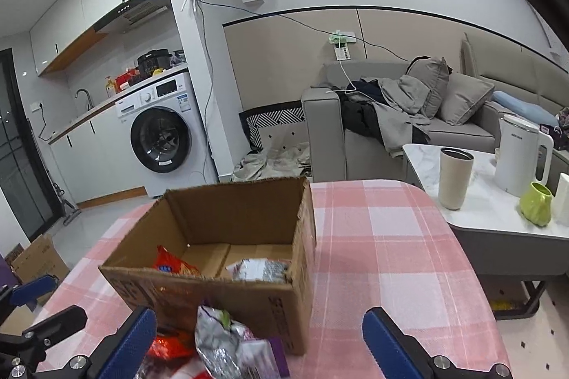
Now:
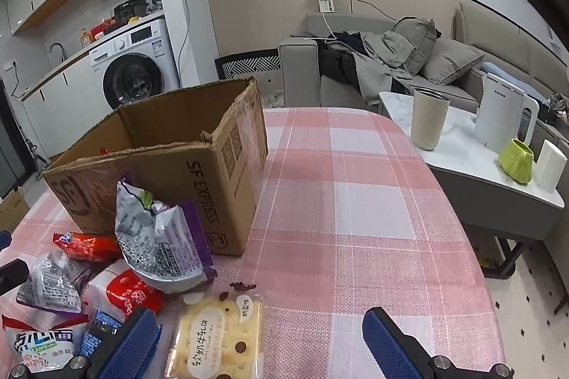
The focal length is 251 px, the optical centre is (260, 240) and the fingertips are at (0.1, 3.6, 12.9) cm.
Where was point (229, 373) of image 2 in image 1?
out of view
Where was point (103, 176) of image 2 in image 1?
[172, 285]
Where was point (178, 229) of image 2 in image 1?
[265, 357]
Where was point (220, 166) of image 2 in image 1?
[298, 299]
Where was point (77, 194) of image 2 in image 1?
[139, 294]
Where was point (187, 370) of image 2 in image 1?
out of view
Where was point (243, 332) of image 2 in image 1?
out of view
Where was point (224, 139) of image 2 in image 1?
[299, 273]
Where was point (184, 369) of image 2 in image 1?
out of view
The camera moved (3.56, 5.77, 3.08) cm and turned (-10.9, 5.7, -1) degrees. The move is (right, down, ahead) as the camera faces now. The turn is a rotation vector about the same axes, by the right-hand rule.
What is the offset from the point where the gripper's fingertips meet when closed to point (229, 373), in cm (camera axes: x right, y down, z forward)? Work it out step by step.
In image 1: out of view, so can't triangulate
Depth ~ 14.5 cm
Right of the camera ~ -2.0 cm
Down from the camera ~ 8.6 cm
From the fingertips = (right, down, depth) - fingertips = (-2.0, 8.6, 14.5) - (0.1, 3.6, 12.9) = (-2.1, 5.0, 1.6) cm
Is that point where the fingertips would close? no
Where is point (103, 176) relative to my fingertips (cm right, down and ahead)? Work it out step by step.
In image 1: (172, 285)
Lens distortion: too large to triangulate
Depth ~ 17.8 cm
Right of the camera ~ -13.3 cm
Down from the camera ~ -5.4 cm
From the fingertips = (right, down, depth) - fingertips = (-13.3, -5.4, 17.8) - (0.1, 3.6, 12.9) = (-13.4, -9.0, 4.9) cm
Is that point where the fingertips would close? no
